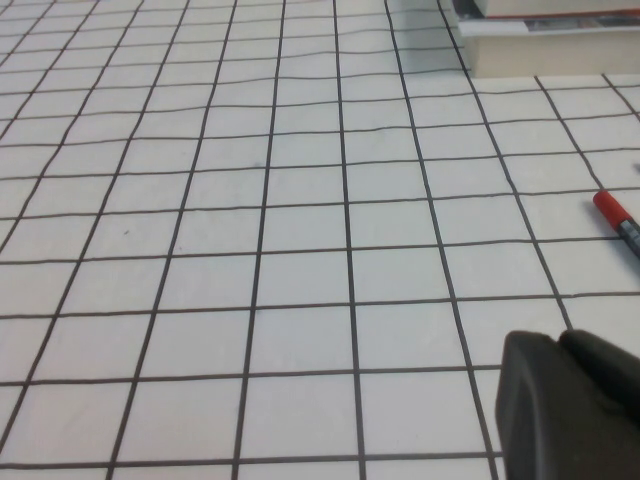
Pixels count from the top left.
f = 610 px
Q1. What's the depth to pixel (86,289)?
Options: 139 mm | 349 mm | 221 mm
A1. 349 mm

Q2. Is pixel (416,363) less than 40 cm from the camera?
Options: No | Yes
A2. Yes

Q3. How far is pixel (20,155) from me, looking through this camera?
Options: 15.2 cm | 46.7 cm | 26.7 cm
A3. 46.7 cm

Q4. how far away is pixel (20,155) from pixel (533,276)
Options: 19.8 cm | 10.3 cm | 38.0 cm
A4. 38.0 cm

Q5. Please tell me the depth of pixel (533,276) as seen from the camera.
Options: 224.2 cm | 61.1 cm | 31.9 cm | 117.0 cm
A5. 31.9 cm

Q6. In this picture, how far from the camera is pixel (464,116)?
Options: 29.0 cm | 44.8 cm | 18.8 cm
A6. 44.8 cm

